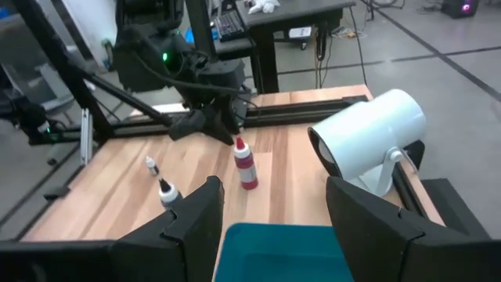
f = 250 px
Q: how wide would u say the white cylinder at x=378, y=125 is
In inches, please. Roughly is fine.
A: Somewhere near 4 inches.
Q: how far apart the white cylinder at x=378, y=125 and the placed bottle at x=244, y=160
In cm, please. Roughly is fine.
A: About 23 centimeters.
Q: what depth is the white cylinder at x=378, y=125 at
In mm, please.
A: Close to 368 millimeters.
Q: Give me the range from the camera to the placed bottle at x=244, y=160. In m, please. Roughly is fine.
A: That's 0.46 meters.
